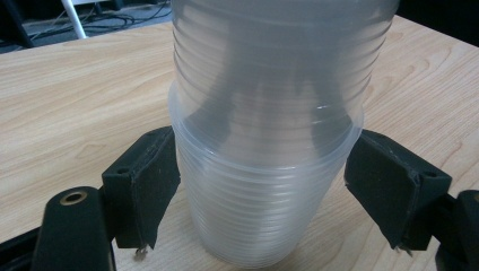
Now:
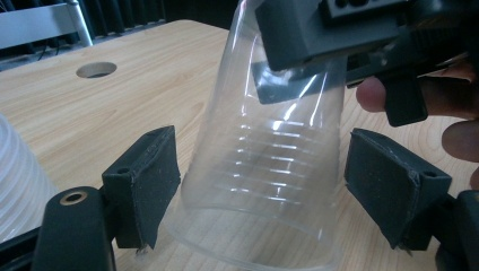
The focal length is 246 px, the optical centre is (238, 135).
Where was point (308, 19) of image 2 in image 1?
out of view
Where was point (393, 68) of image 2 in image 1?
out of view
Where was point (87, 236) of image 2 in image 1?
on the gripper
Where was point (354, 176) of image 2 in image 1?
on the gripper
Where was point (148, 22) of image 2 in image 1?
out of view
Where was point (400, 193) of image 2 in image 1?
on the gripper
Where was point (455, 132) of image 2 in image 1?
out of view
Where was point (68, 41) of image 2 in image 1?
out of view
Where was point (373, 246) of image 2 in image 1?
out of view
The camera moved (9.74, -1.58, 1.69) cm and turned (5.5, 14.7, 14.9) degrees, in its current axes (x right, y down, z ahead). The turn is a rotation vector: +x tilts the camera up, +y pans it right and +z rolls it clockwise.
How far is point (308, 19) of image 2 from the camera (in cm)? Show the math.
In image 1: out of view, so can't triangulate
Estimated depth: about 7.1 cm
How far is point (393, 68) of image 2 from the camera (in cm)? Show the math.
In image 1: out of view, so can't triangulate
Estimated depth: about 12.0 cm
